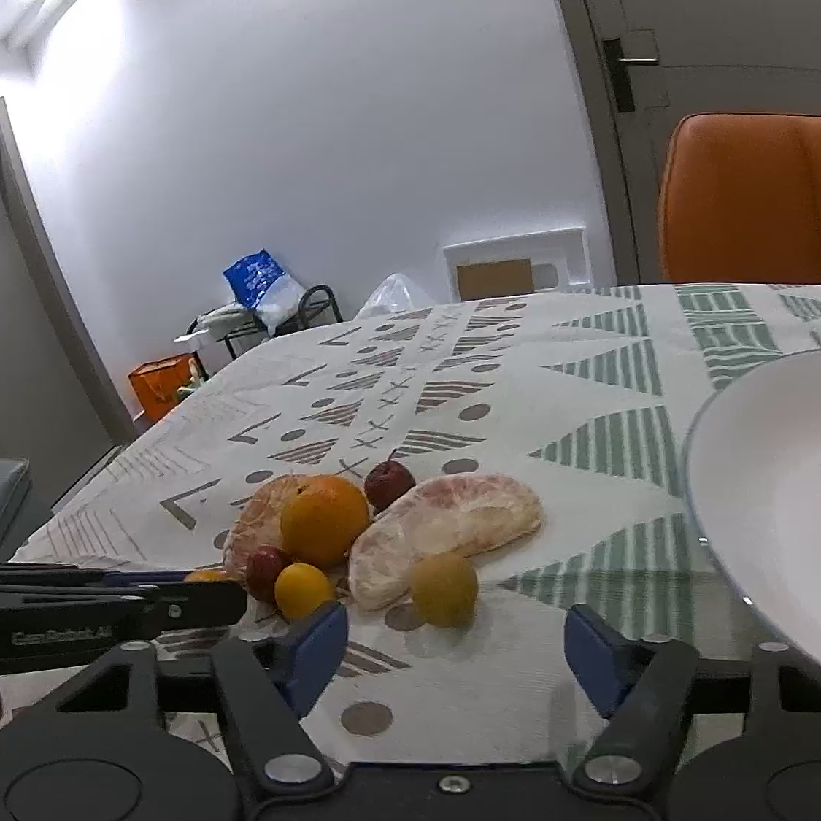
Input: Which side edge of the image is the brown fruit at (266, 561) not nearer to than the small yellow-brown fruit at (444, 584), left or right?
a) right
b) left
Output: a
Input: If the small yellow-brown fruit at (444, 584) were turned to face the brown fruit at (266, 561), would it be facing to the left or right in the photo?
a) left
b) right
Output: a
